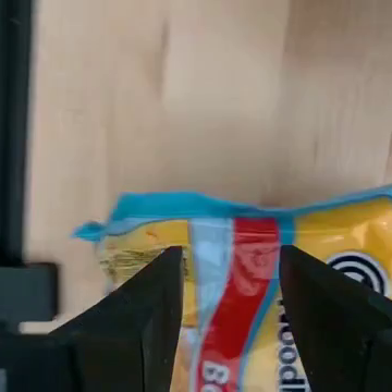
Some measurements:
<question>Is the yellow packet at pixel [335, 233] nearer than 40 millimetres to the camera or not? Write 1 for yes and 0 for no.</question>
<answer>0</answer>
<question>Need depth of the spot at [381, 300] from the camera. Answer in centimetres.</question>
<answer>Roughly 6.9 centimetres.</answer>
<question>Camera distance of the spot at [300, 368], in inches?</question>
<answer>That's 4.3 inches.</answer>
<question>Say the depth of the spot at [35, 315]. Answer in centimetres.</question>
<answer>Depth: 15.6 centimetres.</answer>
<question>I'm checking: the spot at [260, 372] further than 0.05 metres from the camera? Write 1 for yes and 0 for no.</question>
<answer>1</answer>
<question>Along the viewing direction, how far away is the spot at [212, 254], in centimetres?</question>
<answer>10.7 centimetres from the camera.</answer>
